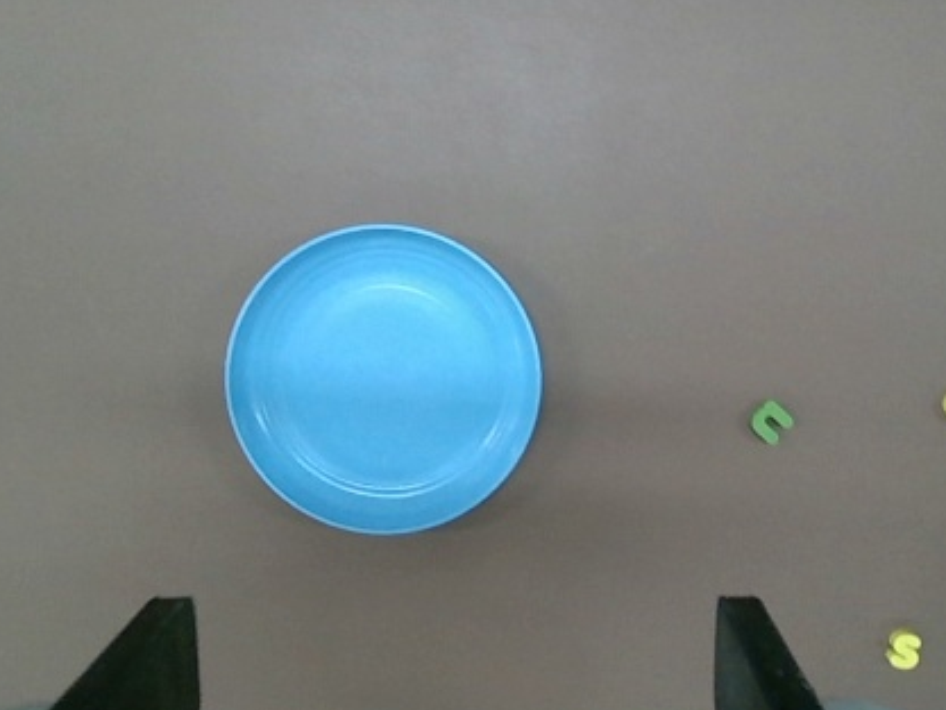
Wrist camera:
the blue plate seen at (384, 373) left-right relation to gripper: left
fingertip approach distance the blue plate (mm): 406
